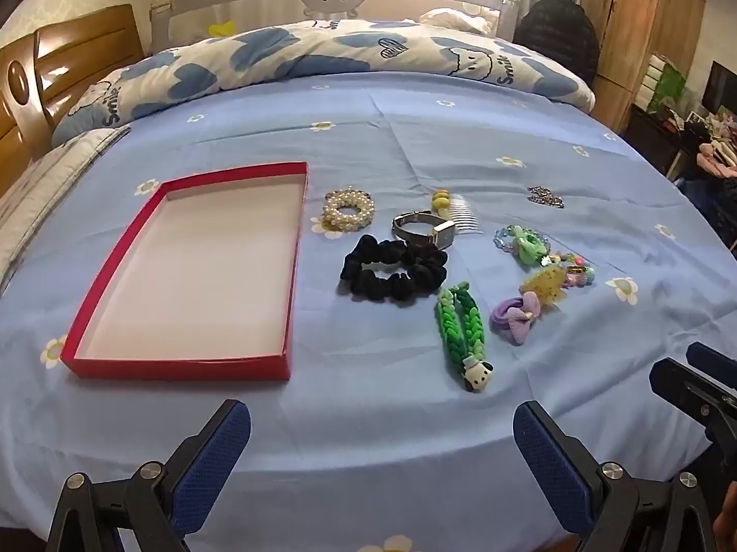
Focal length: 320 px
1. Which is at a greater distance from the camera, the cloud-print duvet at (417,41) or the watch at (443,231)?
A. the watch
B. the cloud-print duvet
B. the cloud-print duvet
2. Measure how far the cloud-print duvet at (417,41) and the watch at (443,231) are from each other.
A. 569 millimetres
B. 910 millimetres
B. 910 millimetres
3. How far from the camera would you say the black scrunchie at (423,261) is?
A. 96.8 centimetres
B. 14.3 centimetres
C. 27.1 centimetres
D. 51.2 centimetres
C. 27.1 centimetres
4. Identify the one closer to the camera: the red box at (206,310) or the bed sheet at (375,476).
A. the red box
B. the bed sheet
B. the bed sheet
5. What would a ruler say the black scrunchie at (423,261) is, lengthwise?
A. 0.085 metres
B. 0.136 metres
A. 0.085 metres
